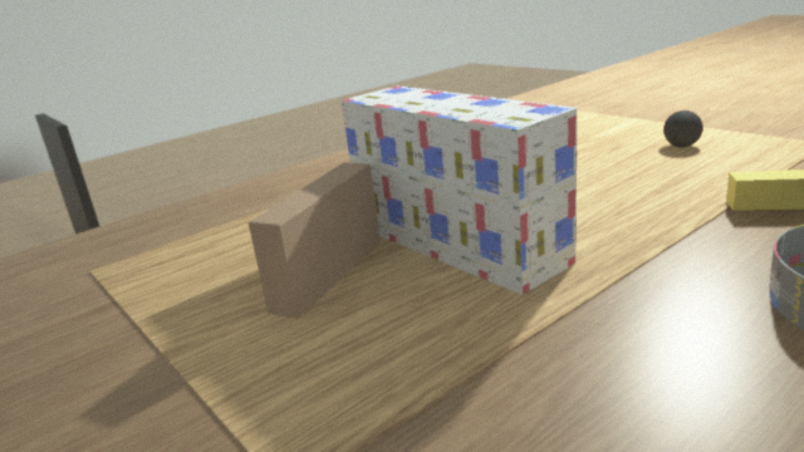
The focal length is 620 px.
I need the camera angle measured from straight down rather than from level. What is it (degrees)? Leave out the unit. 67
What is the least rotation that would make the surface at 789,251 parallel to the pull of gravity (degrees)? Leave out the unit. 2
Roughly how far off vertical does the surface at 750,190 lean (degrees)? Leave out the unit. 0
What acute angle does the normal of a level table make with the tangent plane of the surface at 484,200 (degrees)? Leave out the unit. 0
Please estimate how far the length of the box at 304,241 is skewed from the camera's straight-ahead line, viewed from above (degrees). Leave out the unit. 28
